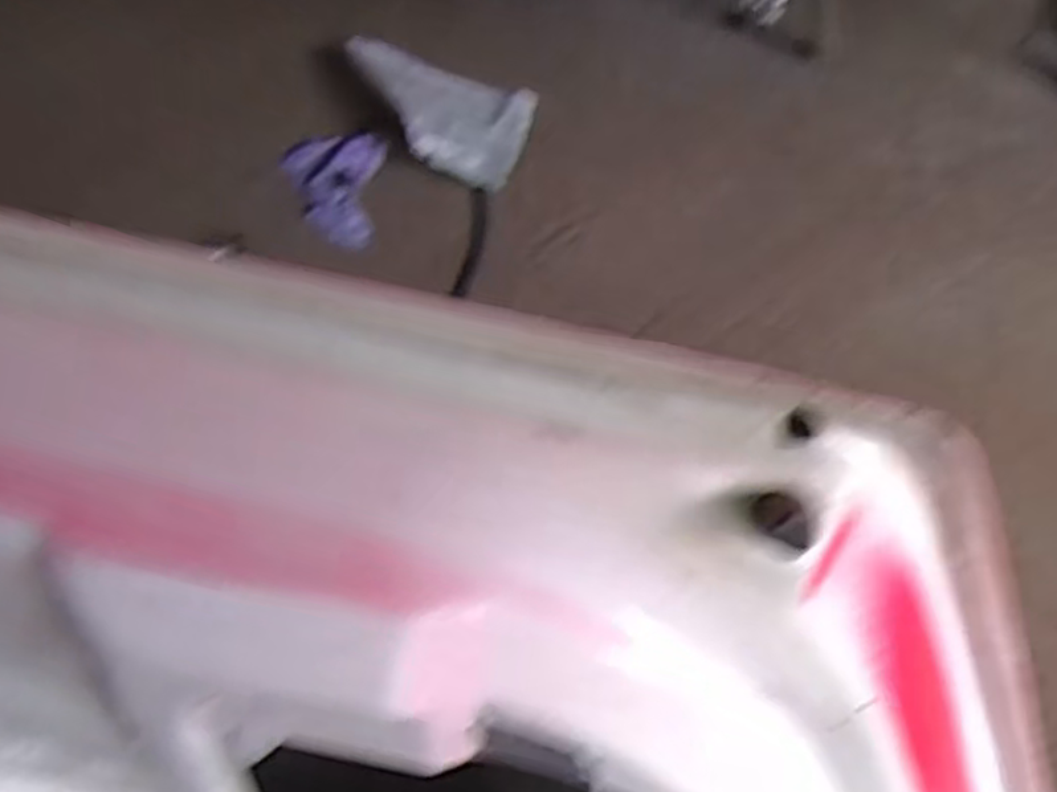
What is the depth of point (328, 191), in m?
1.550
